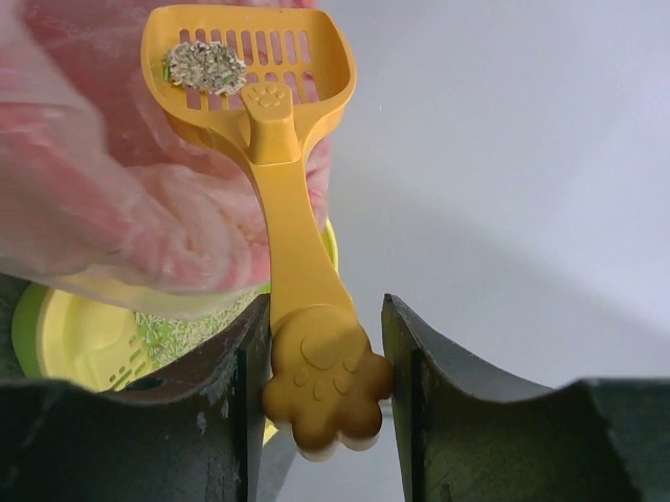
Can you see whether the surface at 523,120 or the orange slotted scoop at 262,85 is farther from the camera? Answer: surface at 523,120
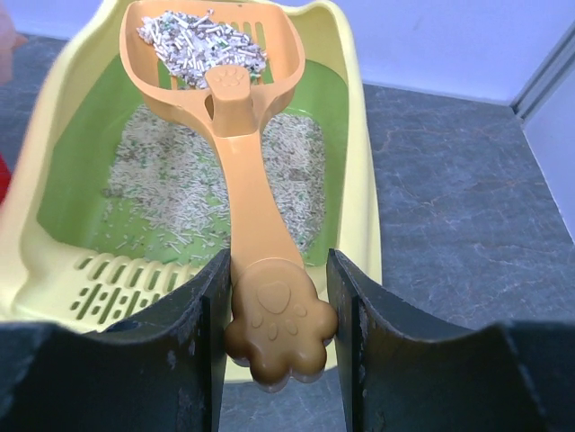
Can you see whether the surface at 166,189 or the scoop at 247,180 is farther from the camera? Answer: surface at 166,189
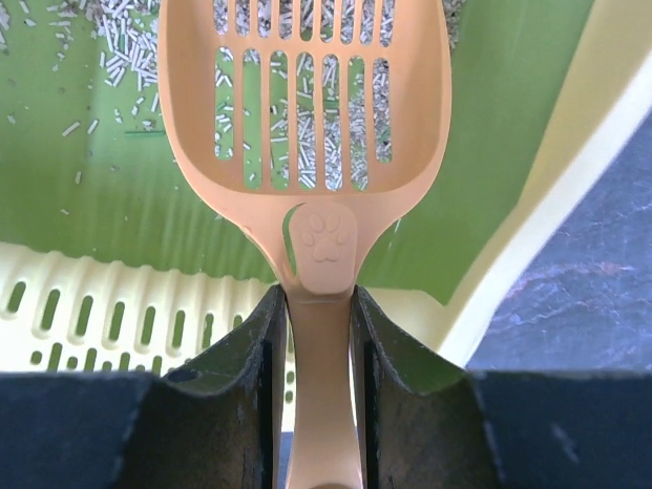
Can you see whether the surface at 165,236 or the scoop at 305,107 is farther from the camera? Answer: surface at 165,236
